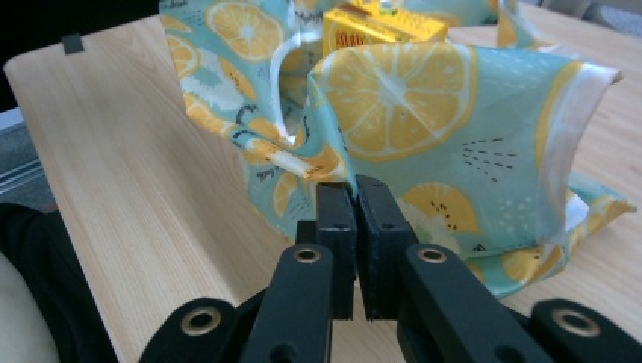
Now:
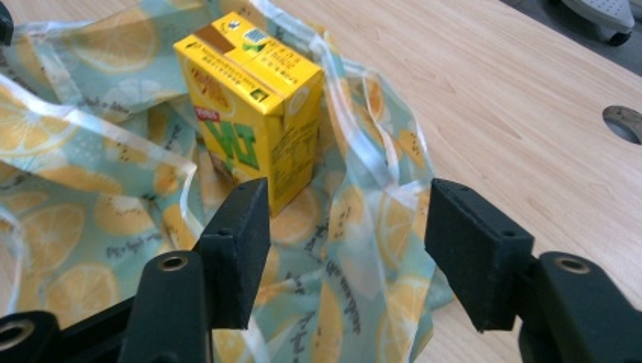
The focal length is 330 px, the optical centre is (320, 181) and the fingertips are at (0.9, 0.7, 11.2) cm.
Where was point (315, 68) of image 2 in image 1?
[441, 25]
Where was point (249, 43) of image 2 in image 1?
[383, 10]
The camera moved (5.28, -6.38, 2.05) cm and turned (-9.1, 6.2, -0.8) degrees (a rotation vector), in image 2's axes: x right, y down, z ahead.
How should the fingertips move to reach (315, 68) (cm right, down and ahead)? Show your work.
In image 1: (441, 25)
Lens distortion: small
Without the rotation = (441, 25) rotated by (9.1, -6.2, 0.8) degrees = (414, -36)
Parallax in y = -36 - 68 = -104 px
Pixels from centre = -36 - 181 = -217 px
Depth = (focal length * move down - pixels from centre * move ahead) / parallax = (330 * (-6.38) - (-217) * 2.05) / (-104) = (-2105.4 - (-444.85)) / (-104) = -1660.55 / (-104) = 16.0 cm
Right of the camera = (x - centre x) * depth / focal length = (315 - 320) * 16.0 / 330 = -0.2 cm
Down from the camera = (y - centre y) * depth / focal length = (68 - 181) * 16.0 / 330 = -5.5 cm
Offset = (right, down, depth) - fingertips = (-0.2, -5.5, 16.0) - (0.9, 0.7, 11.2) = (-1.1, -6.2, 4.8) cm
Would closing now pinch that exact spot? no
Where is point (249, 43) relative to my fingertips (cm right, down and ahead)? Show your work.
In image 1: (383, 10)
Lens distortion: small
Without the rotation = (383, 10) rotated by (9.1, -6.2, 0.8) degrees = (354, -59)
Parallax in x = 354 - 249 = 105 px
Pixels from centre = 354 - 320 = 34 px
Depth = (focal length * move right - pixels from centre * move ahead) / parallax = (330 * 5.28 - 34 * 2.05) / 105 = (1742.4 - 69.7) / 105 = 1672.7 / 105 = 15.9 cm
Right of the camera = (x - centre x) * depth / focal length = (249 - 320) * 15.9 / 330 = -3.4 cm
Down from the camera = (y - centre y) * depth / focal length = (43 - 181) * 15.9 / 330 = -6.6 cm
Offset = (right, down, depth) - fingertips = (-3.4, -6.6, 15.9) - (0.9, 0.7, 11.2) = (-4.3, -7.3, 4.7) cm
Would closing now pinch that exact spot? no
